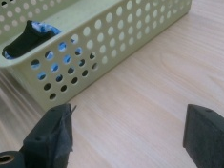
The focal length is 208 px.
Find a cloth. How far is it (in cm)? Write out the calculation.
Location: (29, 36)
Edges: (3, 51), (48, 24)
Span in the image = sqrt((48 - 3)^2 + (51 - 24)^2) = 52 px
Actual span ≈ 7.0 cm
Depth = focal length * actual span / span in the image = 208 * 7.0 / 52 = 28.0 cm
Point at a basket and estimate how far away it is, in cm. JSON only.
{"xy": [108, 42], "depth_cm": 23.0}
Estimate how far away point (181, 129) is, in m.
0.20
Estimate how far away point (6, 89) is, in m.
0.27
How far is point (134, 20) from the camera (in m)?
0.24
